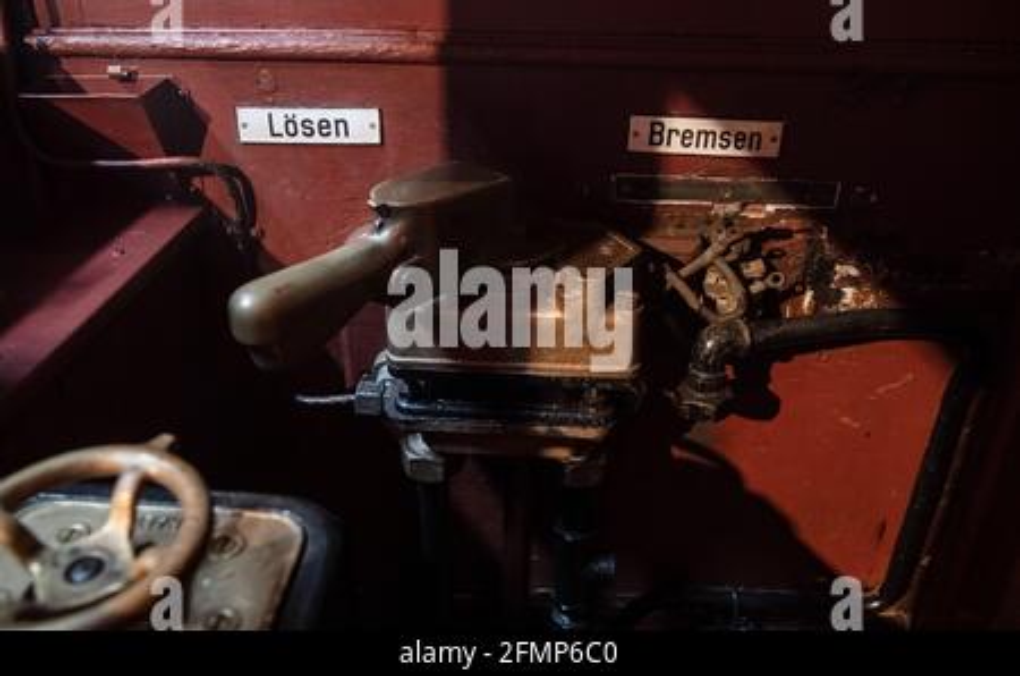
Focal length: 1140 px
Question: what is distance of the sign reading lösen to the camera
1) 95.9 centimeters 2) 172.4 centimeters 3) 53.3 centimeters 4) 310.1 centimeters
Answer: 1

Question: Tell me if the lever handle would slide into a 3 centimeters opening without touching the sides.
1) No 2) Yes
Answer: 1

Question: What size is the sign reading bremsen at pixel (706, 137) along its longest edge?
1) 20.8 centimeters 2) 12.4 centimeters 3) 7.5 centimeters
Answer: 2

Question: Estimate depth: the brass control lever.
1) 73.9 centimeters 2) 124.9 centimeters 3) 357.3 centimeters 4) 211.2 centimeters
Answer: 1

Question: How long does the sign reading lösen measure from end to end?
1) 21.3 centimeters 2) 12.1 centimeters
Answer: 2

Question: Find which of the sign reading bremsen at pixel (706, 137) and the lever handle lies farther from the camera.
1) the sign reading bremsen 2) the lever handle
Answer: 1

